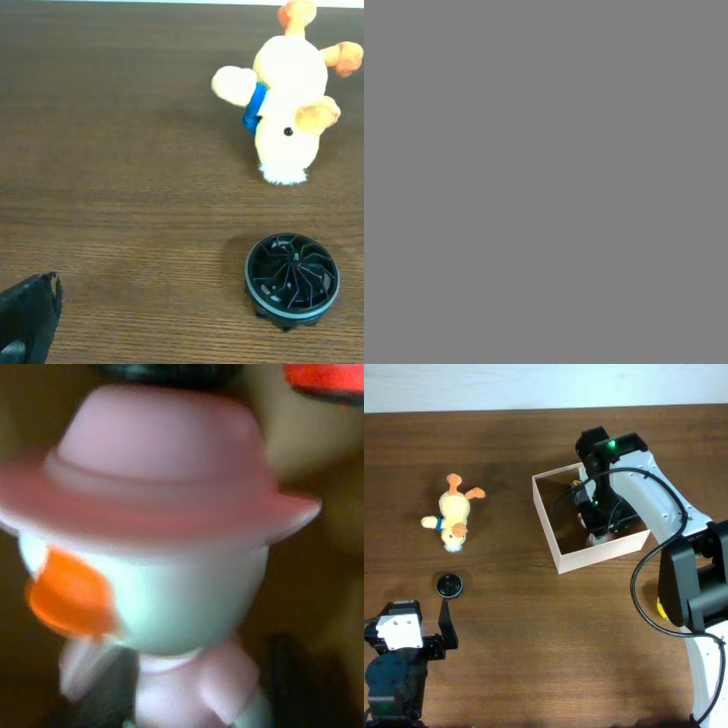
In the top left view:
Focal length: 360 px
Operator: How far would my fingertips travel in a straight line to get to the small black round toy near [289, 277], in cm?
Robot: Close to 10.9 cm.
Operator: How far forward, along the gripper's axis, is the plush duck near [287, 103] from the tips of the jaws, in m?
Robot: Roughly 0.192 m.
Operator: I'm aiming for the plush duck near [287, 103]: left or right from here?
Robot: Pretty sure it's right.
